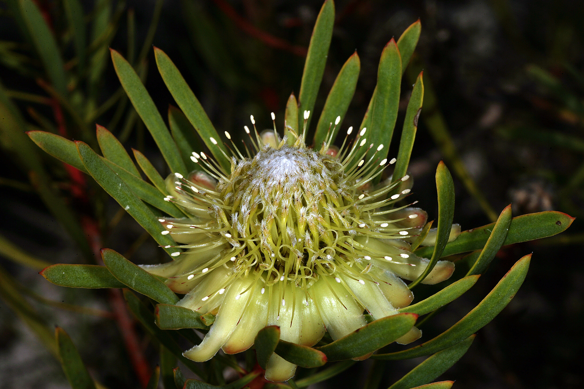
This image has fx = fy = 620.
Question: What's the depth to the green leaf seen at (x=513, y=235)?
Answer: 91 mm

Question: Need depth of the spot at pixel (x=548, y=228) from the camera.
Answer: 89 mm

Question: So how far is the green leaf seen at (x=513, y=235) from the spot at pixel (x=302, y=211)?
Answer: 33 mm

